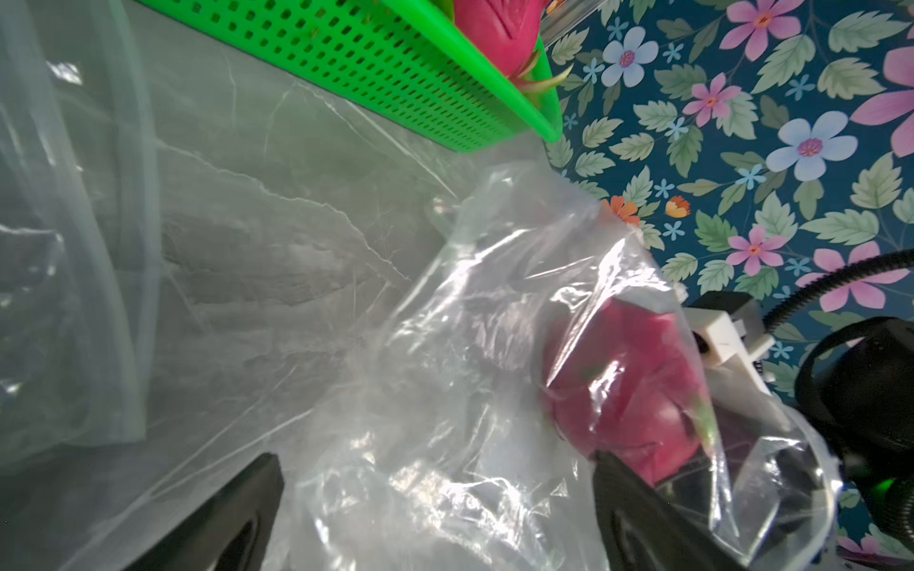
[request] In order to align with the green basket at 388,54, should the arm translate left or right?
[reply] Left.
[request] Along the tool's pointing axis, how far past the tip is the green basket at 388,54, in inches?
[reply] 6.4 inches.
